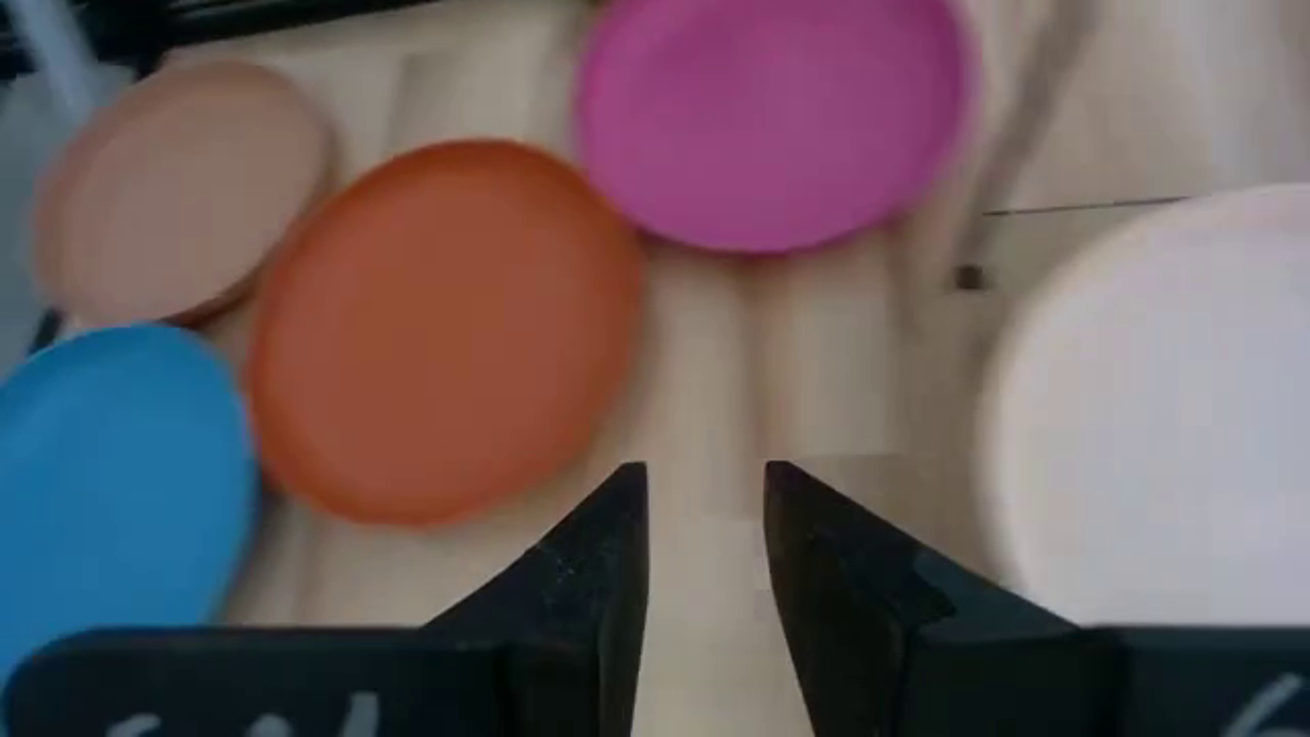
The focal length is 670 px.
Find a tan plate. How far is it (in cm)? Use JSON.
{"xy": [179, 187], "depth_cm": 40.9}
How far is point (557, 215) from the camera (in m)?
0.342
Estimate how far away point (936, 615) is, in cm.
6.0
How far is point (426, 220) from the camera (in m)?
0.361
